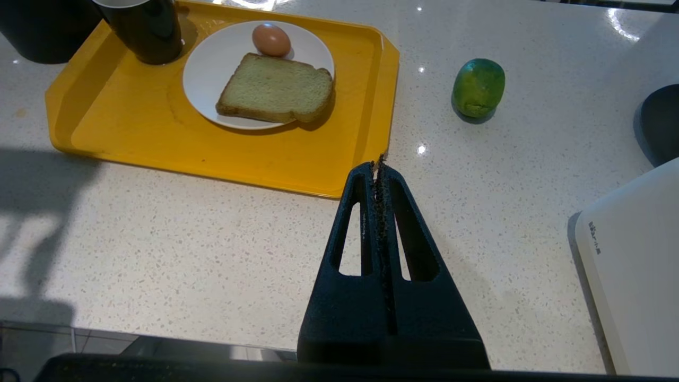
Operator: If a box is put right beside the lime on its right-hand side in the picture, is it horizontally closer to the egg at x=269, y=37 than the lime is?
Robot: no
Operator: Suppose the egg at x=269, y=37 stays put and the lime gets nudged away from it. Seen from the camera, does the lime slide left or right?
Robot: right
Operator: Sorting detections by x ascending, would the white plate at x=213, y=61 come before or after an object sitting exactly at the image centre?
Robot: before
